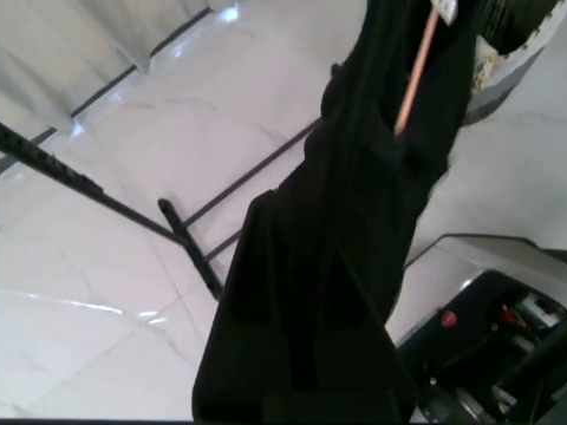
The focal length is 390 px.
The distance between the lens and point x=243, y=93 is 1.33 m.
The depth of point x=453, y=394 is 0.73 m.
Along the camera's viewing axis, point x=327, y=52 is 1.31 m out.
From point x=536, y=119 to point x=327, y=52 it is 0.65 m.
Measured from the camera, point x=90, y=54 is 1.34 m away.
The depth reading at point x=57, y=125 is 1.40 m.
